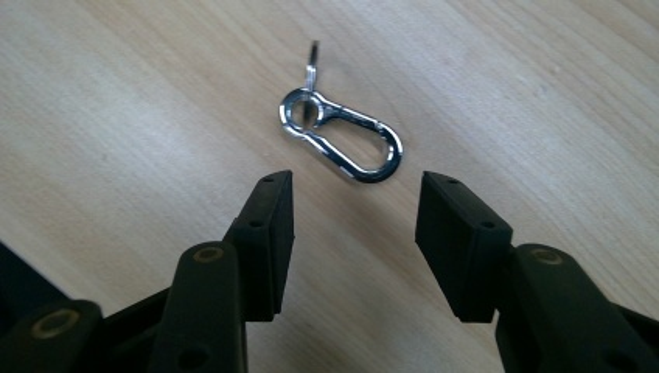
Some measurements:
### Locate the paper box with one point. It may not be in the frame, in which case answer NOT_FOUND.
NOT_FOUND

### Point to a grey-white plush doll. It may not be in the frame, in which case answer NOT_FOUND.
NOT_FOUND

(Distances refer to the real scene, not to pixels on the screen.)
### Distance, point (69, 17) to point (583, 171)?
20.6 cm

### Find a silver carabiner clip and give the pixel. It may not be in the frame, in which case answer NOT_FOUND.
(342, 135)

